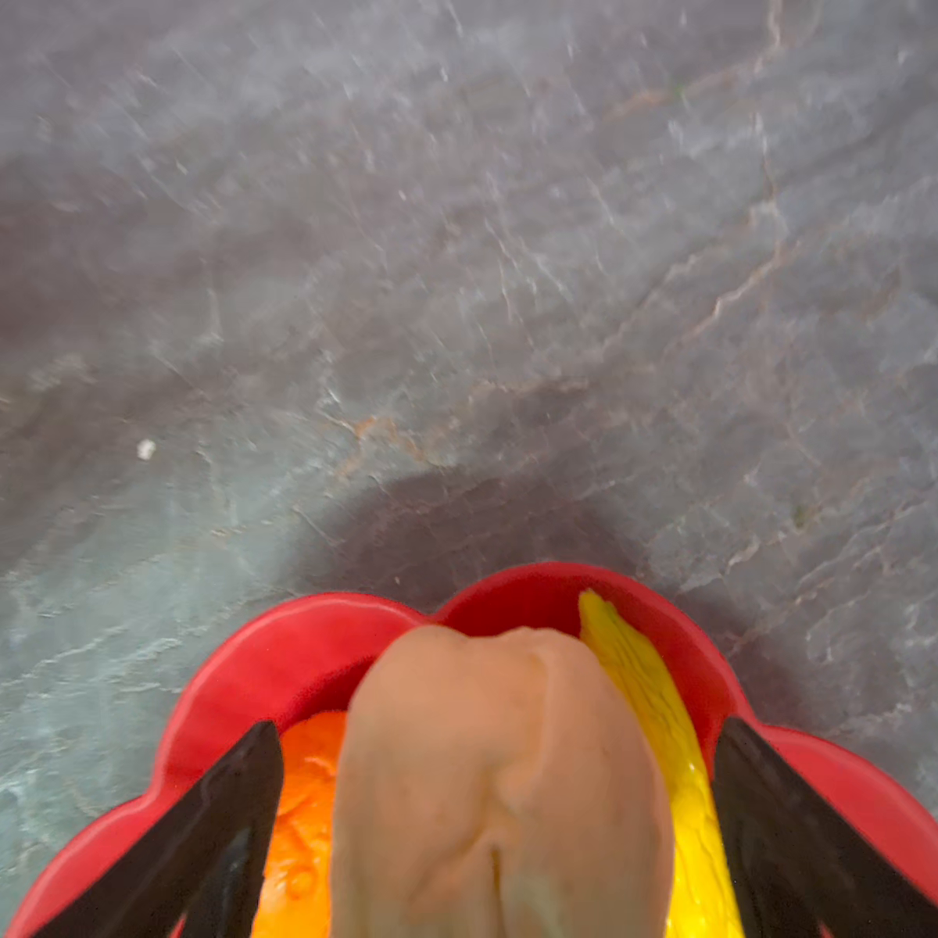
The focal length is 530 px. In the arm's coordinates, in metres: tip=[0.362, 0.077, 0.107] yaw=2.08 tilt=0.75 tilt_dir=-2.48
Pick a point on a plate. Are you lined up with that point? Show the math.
Plate: at (269, 642)
Where the gripper would land if lowered straight down: (483, 757)
Offset right in the image ≈ -0.067 m
Offset up in the image ≈ 0.016 m
Image right, in the arm's axes = (cos(yaw), sin(yaw)) = (cos(2.08), sin(2.08)) = (-0.487, 0.873)
Image up, in the arm's axes = (-sin(yaw), cos(yaw)) = (-0.873, -0.487)
Move = offset right × image right + offset up × image up = -0.067 × (-0.487, 0.873) + 0.016 × (-0.873, -0.487) = (0.019, -0.066) m
New position = tip + move = (0.362, 0.077) + (0.019, -0.066) = (0.381, 0.011) m
Length of the move = √(0.019² + (-0.066)²) = 0.069 m
Lined up (within 0.02 m)? 0.069 ≥ 0.02, so no
